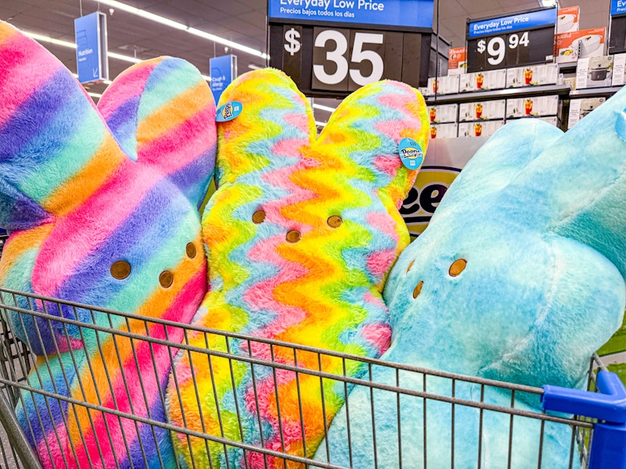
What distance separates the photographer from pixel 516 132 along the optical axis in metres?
0.88

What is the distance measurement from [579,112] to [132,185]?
10.3ft

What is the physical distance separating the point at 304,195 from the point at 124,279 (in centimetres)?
37

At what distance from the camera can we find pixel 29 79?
0.74 m

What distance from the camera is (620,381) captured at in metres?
0.49

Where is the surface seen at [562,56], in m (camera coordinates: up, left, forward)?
(1.29, -1.81, 3.37)

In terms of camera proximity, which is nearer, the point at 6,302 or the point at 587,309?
the point at 587,309

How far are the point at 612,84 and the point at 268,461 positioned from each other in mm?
3324

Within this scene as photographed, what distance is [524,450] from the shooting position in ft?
1.96

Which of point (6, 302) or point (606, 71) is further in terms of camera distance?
point (606, 71)

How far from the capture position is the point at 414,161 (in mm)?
968

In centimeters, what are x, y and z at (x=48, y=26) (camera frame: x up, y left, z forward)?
(285, 364, 638)

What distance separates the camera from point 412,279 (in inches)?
30.4

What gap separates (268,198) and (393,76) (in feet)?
2.42

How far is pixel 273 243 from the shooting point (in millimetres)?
902

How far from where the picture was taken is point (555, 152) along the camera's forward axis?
0.68m

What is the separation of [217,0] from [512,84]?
12.9 ft

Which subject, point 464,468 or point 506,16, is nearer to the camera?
point 464,468

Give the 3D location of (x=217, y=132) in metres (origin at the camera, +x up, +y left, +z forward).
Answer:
(0.22, 0.21, 1.02)

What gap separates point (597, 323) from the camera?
1.94 ft

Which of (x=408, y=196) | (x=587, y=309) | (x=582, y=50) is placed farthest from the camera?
(x=582, y=50)

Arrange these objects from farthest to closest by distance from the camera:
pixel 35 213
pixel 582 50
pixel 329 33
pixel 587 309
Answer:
pixel 582 50
pixel 329 33
pixel 35 213
pixel 587 309

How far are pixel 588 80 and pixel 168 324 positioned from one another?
11.0 ft
